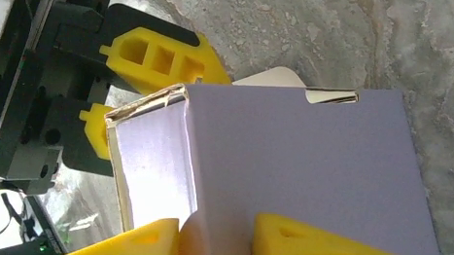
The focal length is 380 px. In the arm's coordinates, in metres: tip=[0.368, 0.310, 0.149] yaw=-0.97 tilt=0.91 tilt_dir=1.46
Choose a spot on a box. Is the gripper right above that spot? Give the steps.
Box: pixel (211, 157)
Where the gripper would land: (220, 233)
Gap right in the picture ≈ -0.001 m
Gap up in the picture ≈ 0.019 m
Picture right, in the arm's axes = (cos(yaw), sin(yaw)) = (cos(-0.97), sin(-0.97)) = (0.565, -0.825)
Picture up, in the arm's axes = (-sin(yaw), cos(yaw)) = (0.825, 0.565)
Move = gap right × picture right + gap up × picture up = -0.001 × (0.565, -0.825) + 0.019 × (0.825, 0.565) = (0.015, 0.012) m
Goal = tip + move = (0.368, 0.310) + (0.015, 0.012) = (0.383, 0.322) m
Distance to move = √(0.015² + 0.012²) = 0.019 m
Lined up (within 0.02 m)? 0.019 < 0.02, so yes
